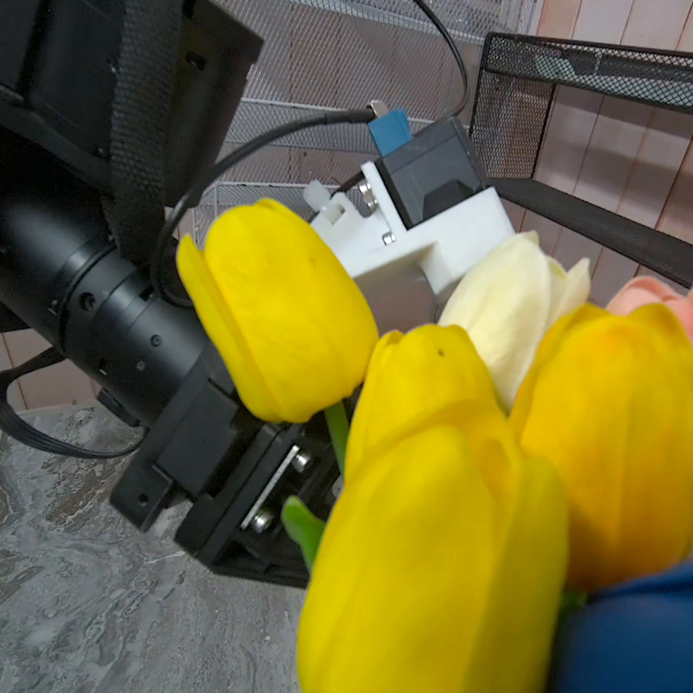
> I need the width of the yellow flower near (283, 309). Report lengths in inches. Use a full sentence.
The yellow flower near (283, 309) is approximately 1.3 inches in width.
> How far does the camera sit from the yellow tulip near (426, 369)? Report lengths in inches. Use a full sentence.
The estimated depth of the yellow tulip near (426, 369) from the camera is 3.4 inches.
